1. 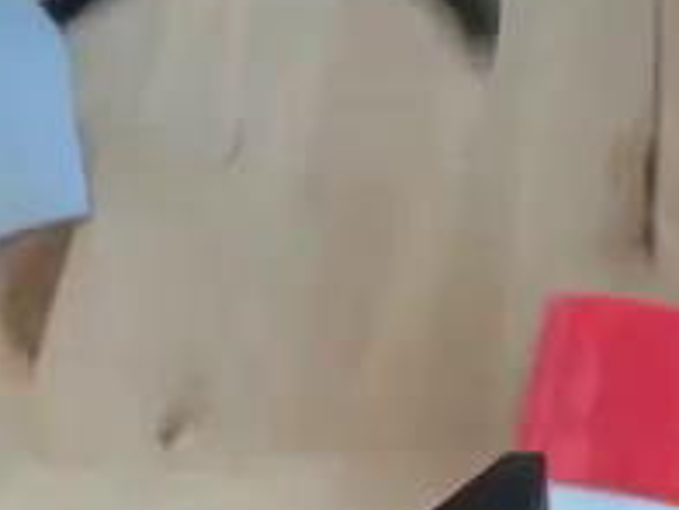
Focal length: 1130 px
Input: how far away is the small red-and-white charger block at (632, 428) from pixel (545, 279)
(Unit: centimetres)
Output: 5.5
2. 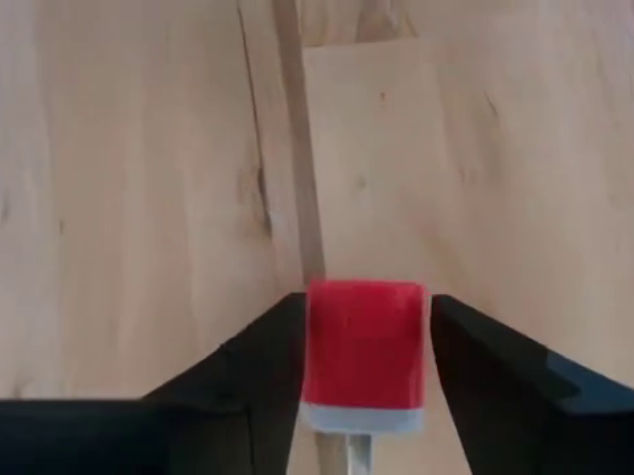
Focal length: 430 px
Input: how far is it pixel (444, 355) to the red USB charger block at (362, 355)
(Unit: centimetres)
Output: 2.0
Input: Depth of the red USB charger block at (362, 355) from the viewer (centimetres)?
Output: 10.5
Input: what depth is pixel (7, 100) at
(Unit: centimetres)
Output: 14.8
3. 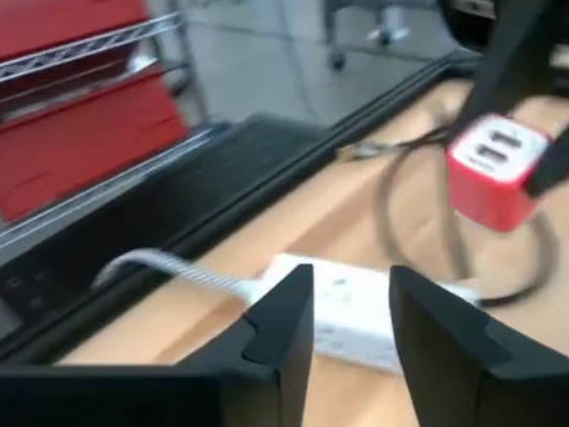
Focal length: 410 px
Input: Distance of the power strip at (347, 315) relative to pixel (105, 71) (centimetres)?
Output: 115.4
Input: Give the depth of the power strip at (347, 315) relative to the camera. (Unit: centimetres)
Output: 23.3
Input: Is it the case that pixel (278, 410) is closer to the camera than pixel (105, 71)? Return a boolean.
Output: true
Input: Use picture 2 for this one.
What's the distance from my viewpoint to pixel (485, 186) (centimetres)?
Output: 14.2
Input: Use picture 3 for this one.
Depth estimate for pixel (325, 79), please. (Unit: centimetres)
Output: 254.7
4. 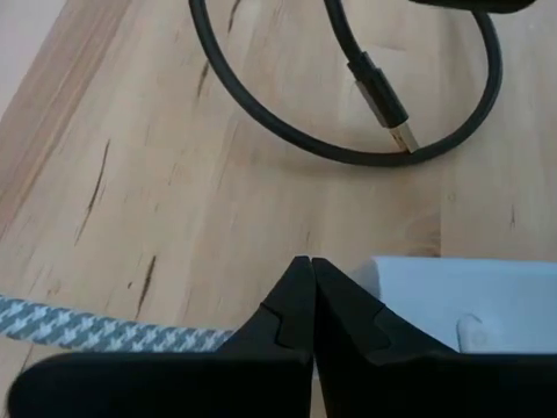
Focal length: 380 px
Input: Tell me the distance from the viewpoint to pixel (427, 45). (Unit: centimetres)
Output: 17.7
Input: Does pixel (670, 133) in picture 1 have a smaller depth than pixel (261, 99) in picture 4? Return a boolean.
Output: false
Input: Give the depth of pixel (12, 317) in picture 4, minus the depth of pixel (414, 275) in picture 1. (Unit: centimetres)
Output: -10.6
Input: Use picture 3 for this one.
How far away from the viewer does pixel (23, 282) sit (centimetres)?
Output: 57.8
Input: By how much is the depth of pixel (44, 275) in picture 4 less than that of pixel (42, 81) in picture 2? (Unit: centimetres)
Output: 2.4
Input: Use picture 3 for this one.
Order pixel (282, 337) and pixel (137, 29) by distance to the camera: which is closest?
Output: pixel (282, 337)
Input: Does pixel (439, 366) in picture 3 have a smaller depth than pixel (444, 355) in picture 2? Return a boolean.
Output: true
